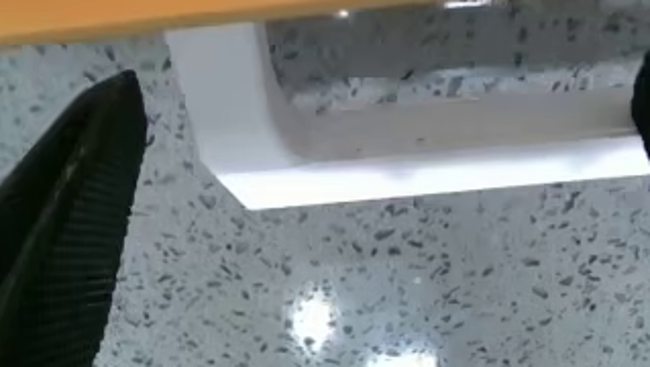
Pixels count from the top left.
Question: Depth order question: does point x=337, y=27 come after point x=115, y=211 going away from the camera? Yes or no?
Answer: Yes.

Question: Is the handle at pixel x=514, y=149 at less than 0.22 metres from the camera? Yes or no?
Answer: Yes.

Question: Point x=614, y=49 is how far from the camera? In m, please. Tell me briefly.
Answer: It's about 0.15 metres away.

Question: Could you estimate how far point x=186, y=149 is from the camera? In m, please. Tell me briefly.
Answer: About 0.16 metres from the camera.

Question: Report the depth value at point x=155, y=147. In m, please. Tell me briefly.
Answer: Roughly 0.16 metres from the viewpoint.

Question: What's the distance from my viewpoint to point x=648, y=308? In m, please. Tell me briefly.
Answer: It's 0.20 metres away.

